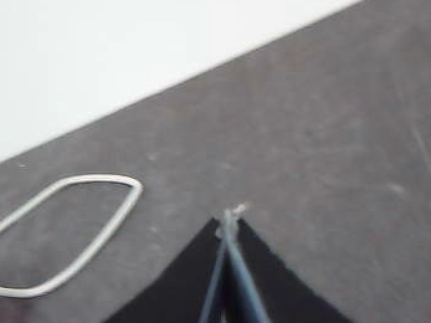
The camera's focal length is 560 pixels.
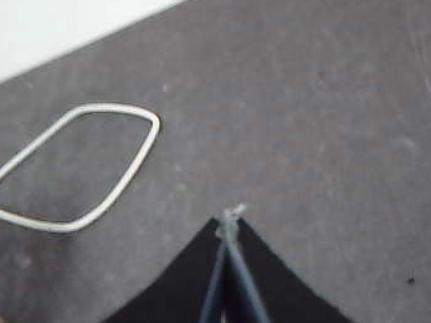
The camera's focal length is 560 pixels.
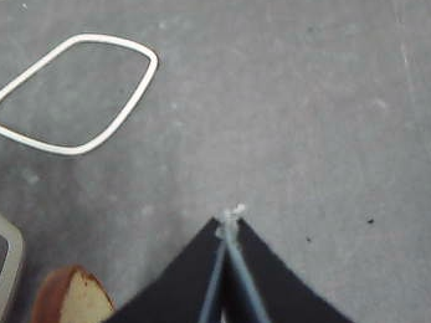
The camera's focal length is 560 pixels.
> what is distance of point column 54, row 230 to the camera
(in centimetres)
55.1
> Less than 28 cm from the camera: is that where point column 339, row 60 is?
no
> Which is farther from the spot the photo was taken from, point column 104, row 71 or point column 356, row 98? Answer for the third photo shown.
point column 104, row 71
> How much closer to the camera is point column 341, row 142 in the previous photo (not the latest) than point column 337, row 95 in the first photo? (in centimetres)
8.8
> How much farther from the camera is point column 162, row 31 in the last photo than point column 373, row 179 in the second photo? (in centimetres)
23.6
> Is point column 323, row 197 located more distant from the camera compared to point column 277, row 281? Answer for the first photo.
yes
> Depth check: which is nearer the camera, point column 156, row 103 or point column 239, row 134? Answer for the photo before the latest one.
point column 239, row 134
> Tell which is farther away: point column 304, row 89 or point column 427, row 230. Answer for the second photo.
point column 304, row 89
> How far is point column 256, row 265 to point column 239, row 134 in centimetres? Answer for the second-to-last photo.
43.4
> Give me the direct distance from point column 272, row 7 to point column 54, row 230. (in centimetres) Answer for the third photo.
34.0
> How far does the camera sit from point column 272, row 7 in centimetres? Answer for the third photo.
63.6
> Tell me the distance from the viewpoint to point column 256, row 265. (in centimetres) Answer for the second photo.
10.5
